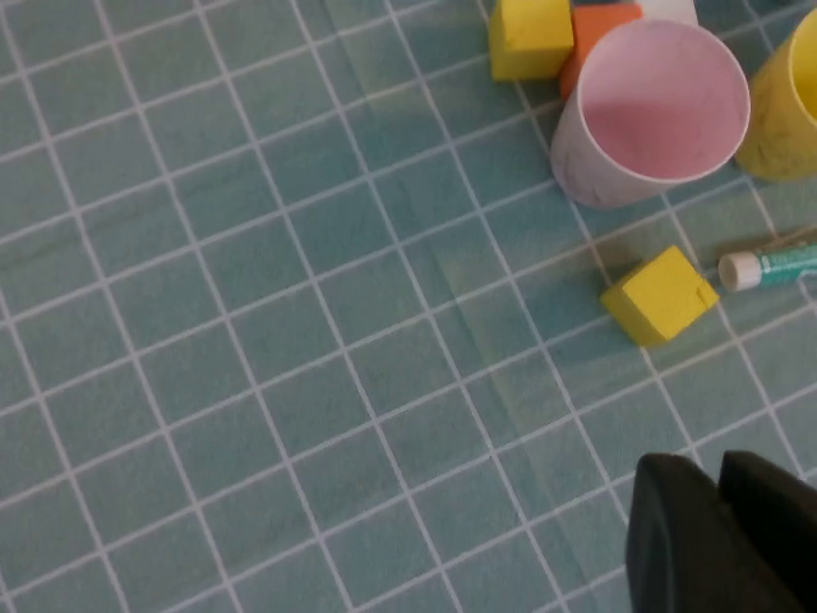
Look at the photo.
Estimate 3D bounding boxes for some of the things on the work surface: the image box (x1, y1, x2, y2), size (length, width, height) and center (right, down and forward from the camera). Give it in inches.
yellow cube: [601, 246, 719, 346]; [1.5, 1.4, 1.5]; [4.8, -0.1, 15.5] in
pink cup: [550, 19, 749, 208]; [2.9, 2.8, 3.2]; [4.3, -3.3, 15.1] in

